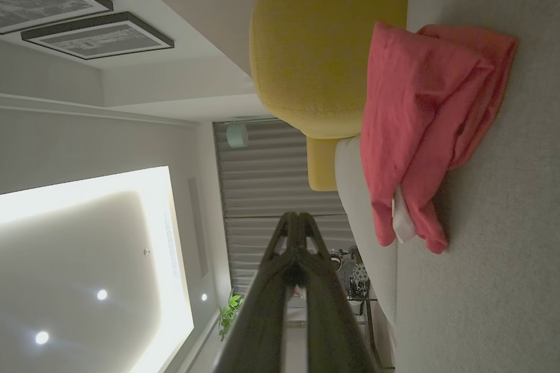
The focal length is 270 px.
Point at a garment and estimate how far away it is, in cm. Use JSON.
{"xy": [426, 126], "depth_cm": 21.1}
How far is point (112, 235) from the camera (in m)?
2.316
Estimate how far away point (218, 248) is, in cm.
418.0
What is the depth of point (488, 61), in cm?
17.5
